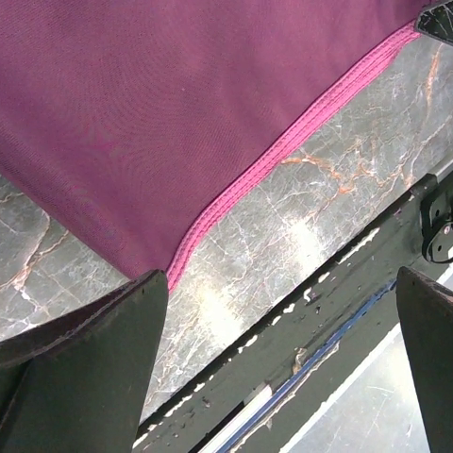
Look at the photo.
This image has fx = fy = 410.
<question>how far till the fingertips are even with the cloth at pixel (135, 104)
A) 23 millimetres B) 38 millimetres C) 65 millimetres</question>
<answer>C</answer>
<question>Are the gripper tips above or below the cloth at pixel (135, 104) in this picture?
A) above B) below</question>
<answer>B</answer>
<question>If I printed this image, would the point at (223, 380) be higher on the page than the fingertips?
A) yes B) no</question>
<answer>B</answer>
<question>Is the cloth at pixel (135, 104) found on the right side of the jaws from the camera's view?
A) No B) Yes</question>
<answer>A</answer>
